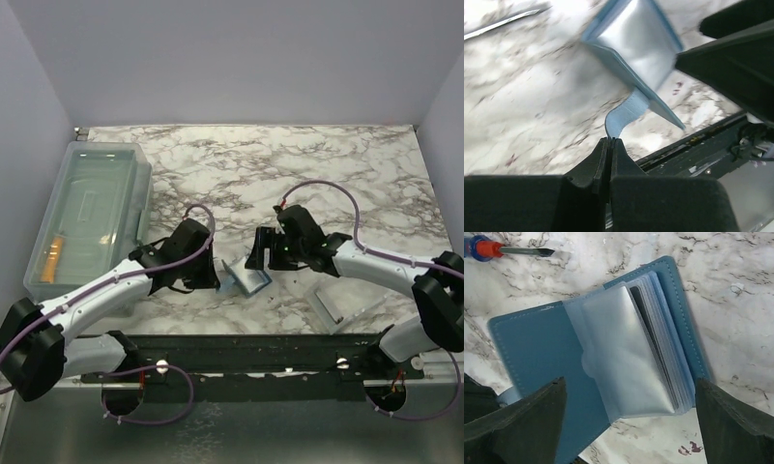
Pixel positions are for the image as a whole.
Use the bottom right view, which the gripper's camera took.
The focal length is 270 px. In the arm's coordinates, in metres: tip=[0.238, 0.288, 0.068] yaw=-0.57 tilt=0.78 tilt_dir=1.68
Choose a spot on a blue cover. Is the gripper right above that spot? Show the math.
Blue cover: at (533, 354)
Where the gripper would land: (659, 365)
Gap right in the image ≈ -0.070 m
Gap up in the image ≈ 0.009 m
Image right, in the arm's axes = (cos(yaw), sin(yaw)) = (cos(-0.57), sin(-0.57)) = (0.842, -0.540)
Image up, in the arm's axes = (-sin(yaw), cos(yaw)) = (0.540, 0.842)
Move = gap right · image right + gap up · image up = -0.070 · (0.842, -0.540) + 0.009 · (0.540, 0.842) = (-0.054, 0.045) m
Target = tip + move = (0.238, 0.288) + (-0.054, 0.045) = (0.184, 0.333) m
Distance to move = √((-0.054)² + 0.045²) = 0.070 m
Lined up (within 0.02 m)? 0.070 ≥ 0.02, so no
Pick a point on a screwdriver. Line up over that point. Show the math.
Screwdriver: at (478, 248)
Where the gripper would land: (659, 365)
Gap right in the image ≈ -0.183 m
Gap up in the image ≈ 0.081 m
Image right, in the arm's axes = (cos(yaw), sin(yaw)) = (cos(-0.57), sin(-0.57)) = (0.842, -0.540)
Image up, in the arm's axes = (-sin(yaw), cos(yaw)) = (0.540, 0.842)
Move = gap right · image right + gap up · image up = -0.183 · (0.842, -0.540) + 0.081 · (0.540, 0.842) = (-0.110, 0.167) m
Target = tip + move = (0.238, 0.288) + (-0.110, 0.167) = (0.128, 0.455) m
Distance to move = √((-0.110)² + 0.167²) = 0.200 m
Lined up to begin with (within 0.02 m)? 0.200 ≥ 0.02, so no
